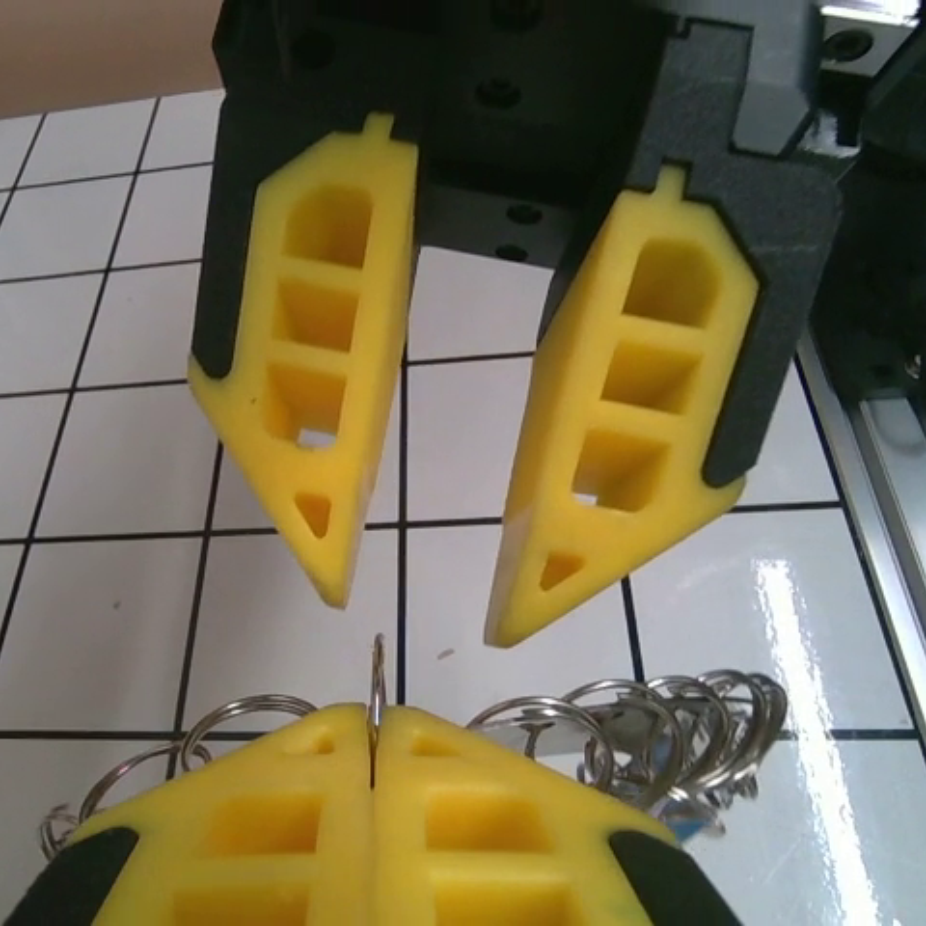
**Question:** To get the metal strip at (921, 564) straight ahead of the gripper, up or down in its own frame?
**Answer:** Move the gripper down.

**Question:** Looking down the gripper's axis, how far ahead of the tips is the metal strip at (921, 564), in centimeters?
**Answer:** The metal strip at (921, 564): 20.2 cm.

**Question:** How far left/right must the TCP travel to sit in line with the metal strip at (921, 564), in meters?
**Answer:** Roughly 0.235 m right.

